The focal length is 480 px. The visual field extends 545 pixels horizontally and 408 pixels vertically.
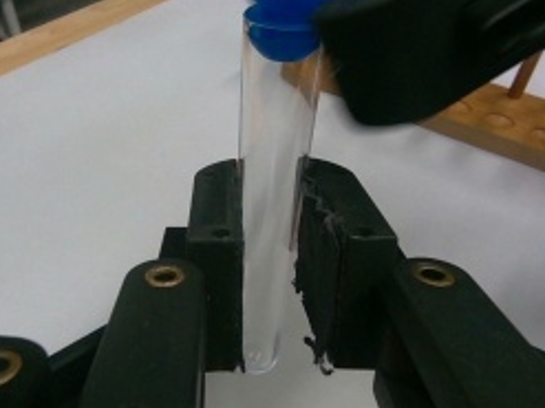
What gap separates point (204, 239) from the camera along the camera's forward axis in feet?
0.248

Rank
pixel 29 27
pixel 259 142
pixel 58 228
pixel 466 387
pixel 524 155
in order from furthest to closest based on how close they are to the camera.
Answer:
pixel 29 27 > pixel 524 155 > pixel 58 228 > pixel 259 142 > pixel 466 387

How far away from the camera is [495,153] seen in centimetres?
34.7

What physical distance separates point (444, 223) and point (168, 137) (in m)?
0.189

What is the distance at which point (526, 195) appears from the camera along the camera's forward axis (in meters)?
0.319

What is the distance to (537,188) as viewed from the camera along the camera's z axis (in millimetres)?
324

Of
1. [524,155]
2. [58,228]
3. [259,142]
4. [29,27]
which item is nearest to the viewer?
[259,142]

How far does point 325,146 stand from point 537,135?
0.143 meters

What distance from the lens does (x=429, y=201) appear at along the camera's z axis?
30.8 centimetres

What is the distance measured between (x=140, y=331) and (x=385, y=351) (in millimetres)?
39

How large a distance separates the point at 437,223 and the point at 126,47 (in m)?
0.309

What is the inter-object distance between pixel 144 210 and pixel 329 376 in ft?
0.464

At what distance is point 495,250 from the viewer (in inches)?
11.16

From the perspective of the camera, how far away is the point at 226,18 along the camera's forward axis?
1.583ft

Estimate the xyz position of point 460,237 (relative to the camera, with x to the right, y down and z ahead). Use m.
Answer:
(0.107, 0.019, 0.288)

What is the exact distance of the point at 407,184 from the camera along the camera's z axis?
318 mm

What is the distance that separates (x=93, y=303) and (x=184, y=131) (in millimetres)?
150

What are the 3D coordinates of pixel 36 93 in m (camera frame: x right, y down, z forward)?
(-0.191, -0.089, 0.367)

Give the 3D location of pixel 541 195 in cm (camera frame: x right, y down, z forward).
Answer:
(16.9, -0.6, 32.0)

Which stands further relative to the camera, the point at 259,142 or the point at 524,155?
the point at 524,155

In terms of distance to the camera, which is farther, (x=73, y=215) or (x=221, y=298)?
(x=73, y=215)

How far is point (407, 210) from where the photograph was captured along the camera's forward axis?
301 mm
